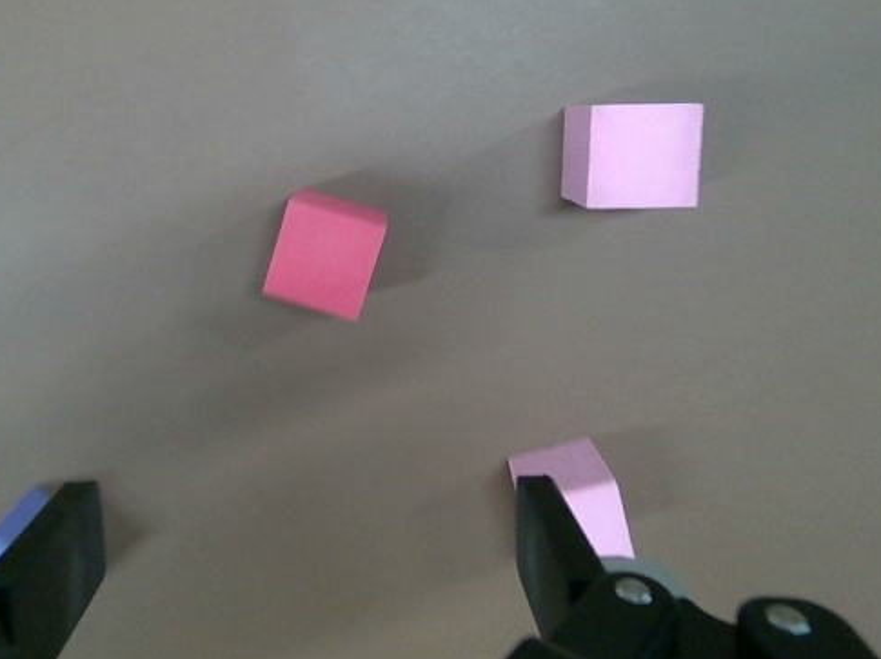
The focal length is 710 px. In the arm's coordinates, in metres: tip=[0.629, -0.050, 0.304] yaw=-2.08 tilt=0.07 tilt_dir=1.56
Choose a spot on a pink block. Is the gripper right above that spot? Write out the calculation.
Pink block: at (331, 236)
Spot straight below the gripper: (364, 267)
Gap right in the picture ≈ -0.019 m
Gap up in the picture ≈ 0.018 m
Picture right, in the arm's axes = (cos(yaw), sin(yaw)) = (cos(-2.08), sin(-2.08)) = (-0.487, -0.873)
Picture up, in the arm's axes = (-sin(yaw), cos(yaw)) = (0.873, -0.487)
Move = gap right × picture right + gap up × picture up = -0.019 × (-0.487, -0.873) + 0.018 × (0.873, -0.487) = (0.025, 0.008) m
Goal = tip + move = (0.629, -0.050) + (0.025, 0.008) = (0.654, -0.042) m
Distance to move = √(0.025² + 0.008²) = 0.026 m
Lined up (within 0.02 m)? 0.026 ≥ 0.02, so no
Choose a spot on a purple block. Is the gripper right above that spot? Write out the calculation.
Purple block: at (574, 463)
Spot straight below the gripper: (364, 267)
Gap right in the picture ≈ 0.138 m
Gap up in the picture ≈ -0.144 m
Picture right, in the arm's axes = (cos(yaw), sin(yaw)) = (cos(-2.08), sin(-2.08)) = (-0.487, -0.873)
Picture up, in the arm's axes = (-sin(yaw), cos(yaw)) = (0.873, -0.487)
Move = gap right × picture right + gap up × picture up = 0.138 × (-0.487, -0.873) + (-0.144) × (0.873, -0.487) = (-0.193, -0.050) m
Goal = tip + move = (0.629, -0.050) + (-0.193, -0.050) = (0.436, -0.100) m
Distance to move = √((-0.193)² + (-0.050)²) = 0.199 m
Lined up (within 0.02 m)? 0.199 ≥ 0.02, so no
